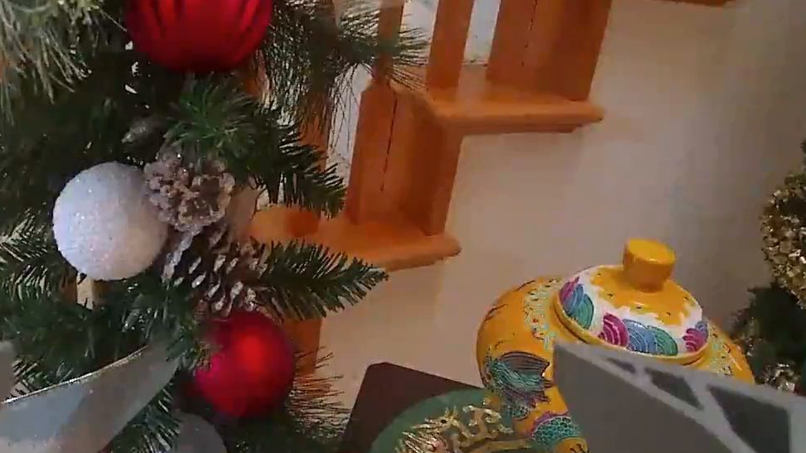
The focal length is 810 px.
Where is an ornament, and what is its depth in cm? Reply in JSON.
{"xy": [111, 233], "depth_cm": 45.8}
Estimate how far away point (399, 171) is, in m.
1.103
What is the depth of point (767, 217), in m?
1.014
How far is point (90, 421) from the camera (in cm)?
51.6
